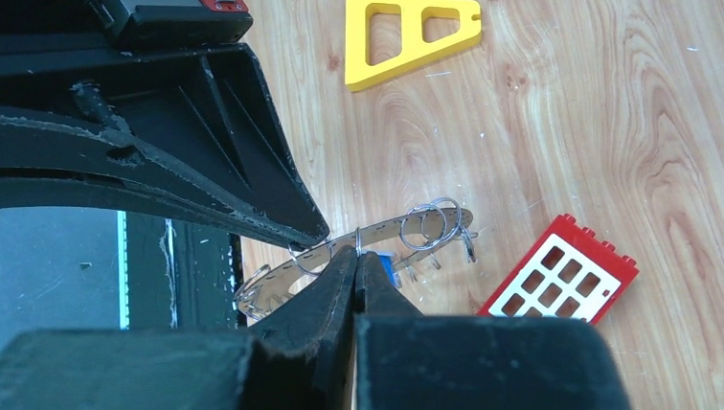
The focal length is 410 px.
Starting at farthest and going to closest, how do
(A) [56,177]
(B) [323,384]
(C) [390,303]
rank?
1. (A) [56,177]
2. (C) [390,303]
3. (B) [323,384]

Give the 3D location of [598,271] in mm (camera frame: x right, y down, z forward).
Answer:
(162, 46, 274)

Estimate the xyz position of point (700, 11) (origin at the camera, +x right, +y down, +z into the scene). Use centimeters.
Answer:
(27.3, -15.6, 32.0)

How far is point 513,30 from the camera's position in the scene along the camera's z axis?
1.181 feet

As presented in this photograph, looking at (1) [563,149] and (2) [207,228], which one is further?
(2) [207,228]

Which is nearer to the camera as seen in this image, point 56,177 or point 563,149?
point 56,177

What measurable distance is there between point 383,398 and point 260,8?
48.3 centimetres

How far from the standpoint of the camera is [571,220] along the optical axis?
0.953 feet

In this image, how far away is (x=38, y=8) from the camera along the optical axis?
0.110 meters

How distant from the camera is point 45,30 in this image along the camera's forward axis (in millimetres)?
113

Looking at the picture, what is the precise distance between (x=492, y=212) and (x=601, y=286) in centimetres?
9.7

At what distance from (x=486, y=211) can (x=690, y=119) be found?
0.558 feet

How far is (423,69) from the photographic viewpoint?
0.376 meters

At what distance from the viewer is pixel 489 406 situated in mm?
29

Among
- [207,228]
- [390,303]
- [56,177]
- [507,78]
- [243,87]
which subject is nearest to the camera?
[390,303]

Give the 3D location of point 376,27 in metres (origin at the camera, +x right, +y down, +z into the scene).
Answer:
(0.015, -0.172, 0.397)

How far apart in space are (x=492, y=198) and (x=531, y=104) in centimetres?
8.7

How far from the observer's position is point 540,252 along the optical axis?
0.941 feet

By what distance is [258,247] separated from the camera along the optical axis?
0.388m

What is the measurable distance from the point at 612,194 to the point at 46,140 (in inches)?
13.53

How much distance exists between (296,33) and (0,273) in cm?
42.2

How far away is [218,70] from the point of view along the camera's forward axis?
149 mm

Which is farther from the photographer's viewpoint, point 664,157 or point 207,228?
point 207,228
